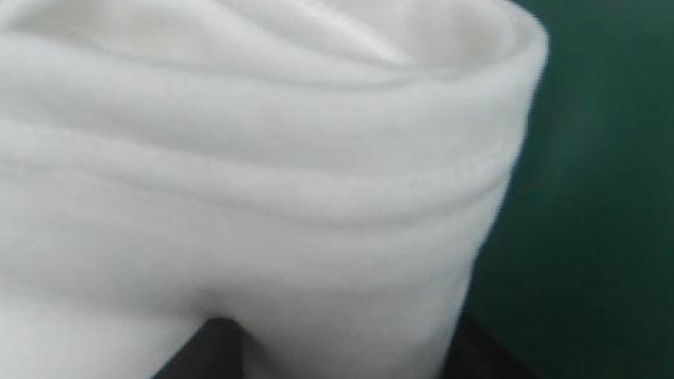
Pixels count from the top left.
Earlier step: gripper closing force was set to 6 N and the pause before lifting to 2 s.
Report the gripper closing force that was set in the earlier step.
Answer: 6 N
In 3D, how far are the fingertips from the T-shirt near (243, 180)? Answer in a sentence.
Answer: That's about 1.7 inches.
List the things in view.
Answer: White fabric, a dark green background and dark gripper fingertips are in view.
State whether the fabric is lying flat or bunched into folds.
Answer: Bunched into folds
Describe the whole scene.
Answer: A piece of soft white fabric fills most of the view, with folds running across it and a rounded edge on the right. Behind it is a plain dark green background. Dark tips, apparently the gripper's fingers, show at the bottom edge.
